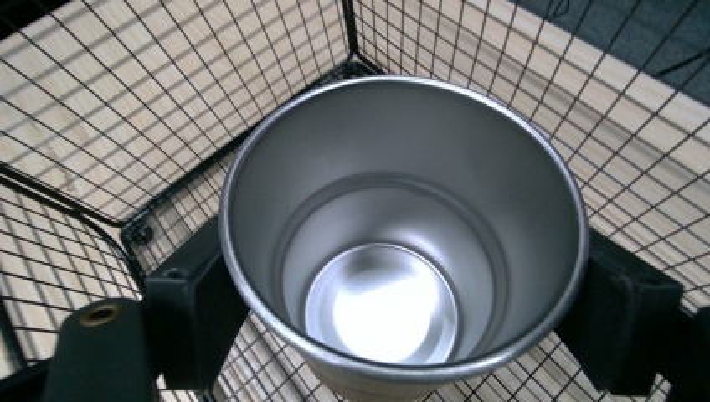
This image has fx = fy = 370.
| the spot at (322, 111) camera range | 8.9 centimeters. |
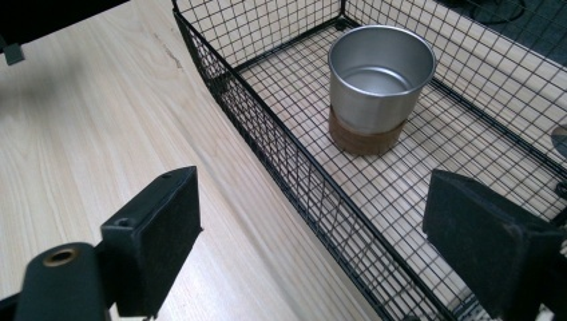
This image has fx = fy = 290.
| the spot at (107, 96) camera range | 35.3 centimeters. |
